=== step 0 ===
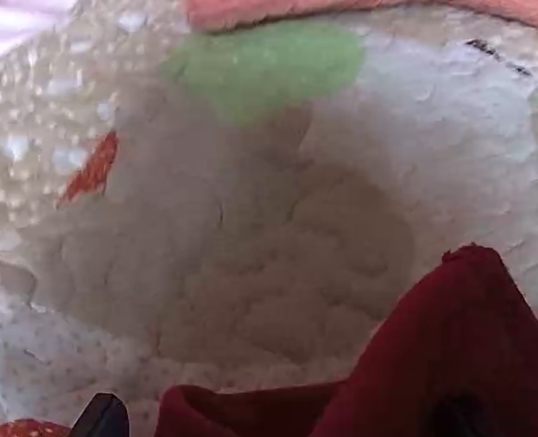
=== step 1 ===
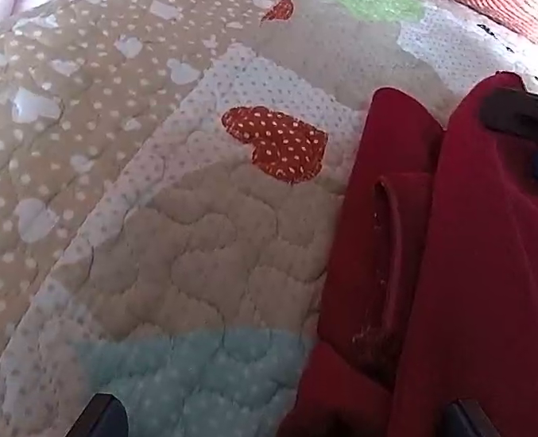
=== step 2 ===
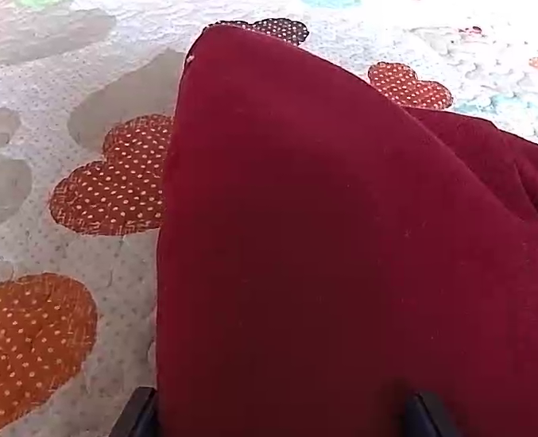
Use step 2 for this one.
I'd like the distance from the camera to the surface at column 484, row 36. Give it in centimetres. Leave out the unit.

39.5

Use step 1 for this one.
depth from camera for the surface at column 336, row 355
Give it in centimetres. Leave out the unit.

12.9

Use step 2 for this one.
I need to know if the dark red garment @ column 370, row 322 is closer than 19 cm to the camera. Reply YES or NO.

YES

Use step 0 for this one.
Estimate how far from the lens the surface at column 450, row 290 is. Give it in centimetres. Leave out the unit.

10.0

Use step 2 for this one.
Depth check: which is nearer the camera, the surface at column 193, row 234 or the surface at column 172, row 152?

surface at column 193, row 234

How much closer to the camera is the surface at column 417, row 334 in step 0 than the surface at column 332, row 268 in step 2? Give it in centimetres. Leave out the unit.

2.6

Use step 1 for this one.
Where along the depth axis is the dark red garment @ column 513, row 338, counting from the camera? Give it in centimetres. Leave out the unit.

12.1

